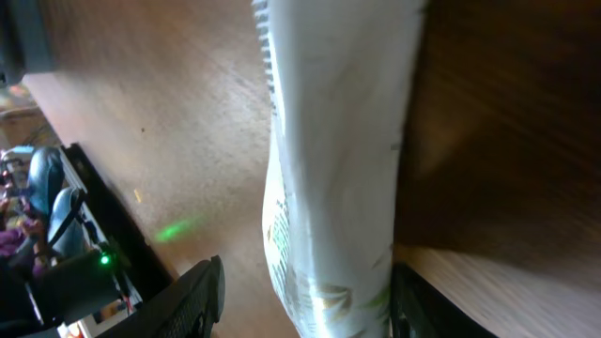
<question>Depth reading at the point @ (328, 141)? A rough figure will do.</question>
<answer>About 72 mm.</answer>
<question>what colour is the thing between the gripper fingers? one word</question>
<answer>White</answer>
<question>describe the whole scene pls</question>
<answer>A long white item lies on a brown wood-look surface, with its lower end between two black gripper fingers. A green glow shows on the surface to the left. Blurry dark and colourful clutter is visible past the edge on the far left.</answer>
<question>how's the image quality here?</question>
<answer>It's a bit soft and blurry, with dim lighting and a dark shadow on the right.</answer>
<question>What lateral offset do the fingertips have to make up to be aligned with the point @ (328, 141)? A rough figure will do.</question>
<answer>For the point @ (328, 141): 7 mm to the right.</answer>
